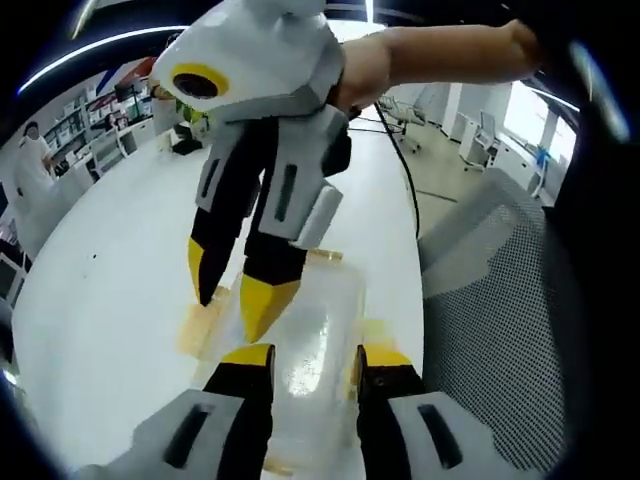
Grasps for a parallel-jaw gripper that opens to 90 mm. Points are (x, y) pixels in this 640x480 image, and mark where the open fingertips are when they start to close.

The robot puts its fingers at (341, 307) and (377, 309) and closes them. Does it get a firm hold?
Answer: Yes

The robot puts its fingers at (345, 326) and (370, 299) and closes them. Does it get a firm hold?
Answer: No

